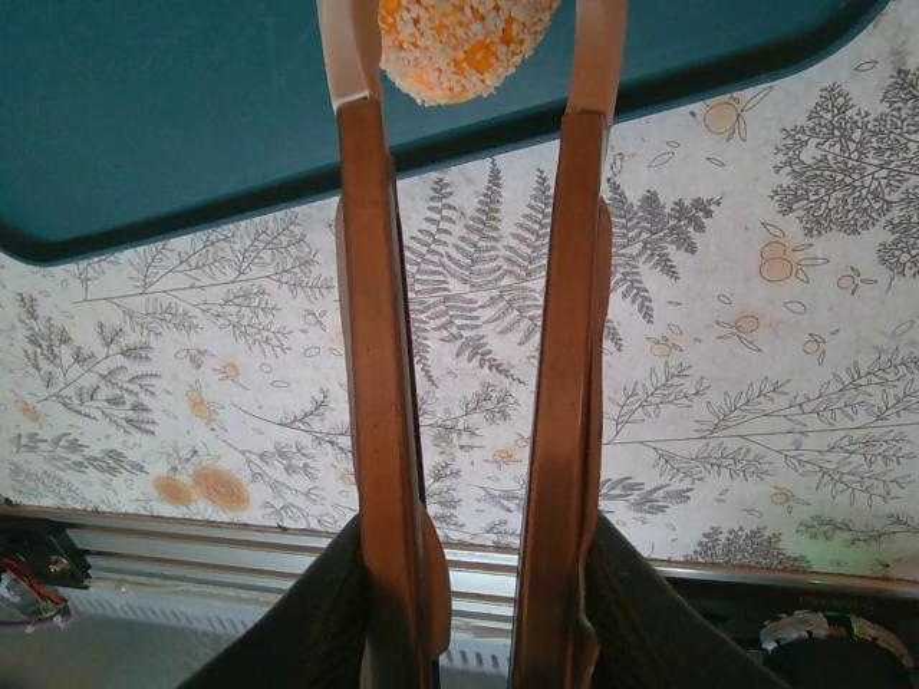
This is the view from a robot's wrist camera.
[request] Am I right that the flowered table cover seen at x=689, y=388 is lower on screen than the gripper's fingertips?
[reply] no
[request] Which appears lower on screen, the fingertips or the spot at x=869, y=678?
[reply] the spot at x=869, y=678
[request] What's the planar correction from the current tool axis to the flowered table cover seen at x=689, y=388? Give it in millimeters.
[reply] 95 right; 50 down
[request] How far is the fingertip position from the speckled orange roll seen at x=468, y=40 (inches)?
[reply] 5.0
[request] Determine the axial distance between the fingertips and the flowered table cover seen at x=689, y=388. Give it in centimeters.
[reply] 13.4
